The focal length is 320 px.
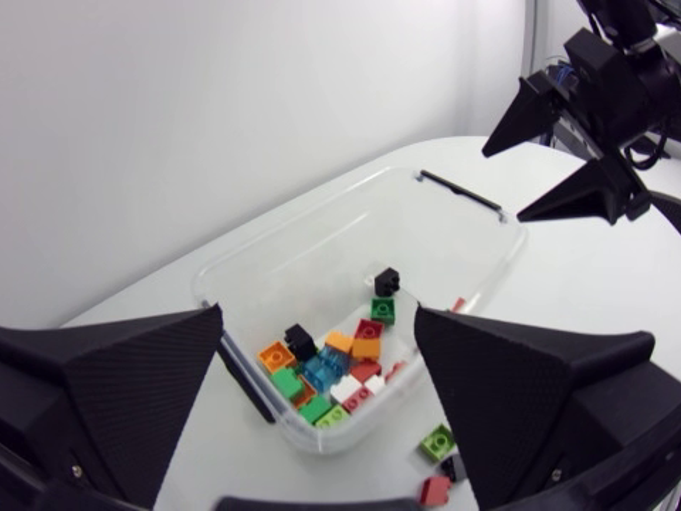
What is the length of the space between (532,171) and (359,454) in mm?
760

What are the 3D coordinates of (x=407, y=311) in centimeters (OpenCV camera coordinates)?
(9.3, 7.8, 43.4)

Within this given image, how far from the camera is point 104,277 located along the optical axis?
45.4 centimetres

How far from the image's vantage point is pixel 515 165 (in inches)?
28.69

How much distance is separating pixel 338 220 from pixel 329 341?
0.14 metres

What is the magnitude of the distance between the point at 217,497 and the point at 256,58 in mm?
621

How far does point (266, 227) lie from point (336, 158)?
239 mm

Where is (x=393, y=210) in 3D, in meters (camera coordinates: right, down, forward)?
(0.068, -0.056, 0.404)

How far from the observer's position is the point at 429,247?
40.3 cm

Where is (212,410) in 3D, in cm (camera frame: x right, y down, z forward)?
(-15.0, 19.1, 33.5)

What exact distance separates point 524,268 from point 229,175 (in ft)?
1.76

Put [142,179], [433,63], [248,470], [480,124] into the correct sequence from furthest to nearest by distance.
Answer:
[480,124] > [433,63] > [142,179] > [248,470]

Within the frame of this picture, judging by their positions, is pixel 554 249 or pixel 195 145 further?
pixel 554 249

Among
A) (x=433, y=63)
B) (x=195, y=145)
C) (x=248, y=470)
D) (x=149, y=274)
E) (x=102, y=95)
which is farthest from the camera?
(x=433, y=63)

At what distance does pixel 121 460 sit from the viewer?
0.148 ft

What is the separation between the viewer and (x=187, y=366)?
77 millimetres

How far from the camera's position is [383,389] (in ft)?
0.60

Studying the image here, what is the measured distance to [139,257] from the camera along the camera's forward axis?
0.49m

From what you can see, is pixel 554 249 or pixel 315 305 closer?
pixel 315 305

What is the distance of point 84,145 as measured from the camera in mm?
332

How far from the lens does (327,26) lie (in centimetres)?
49.6

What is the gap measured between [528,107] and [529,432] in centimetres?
25.9

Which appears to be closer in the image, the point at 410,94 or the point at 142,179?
the point at 142,179
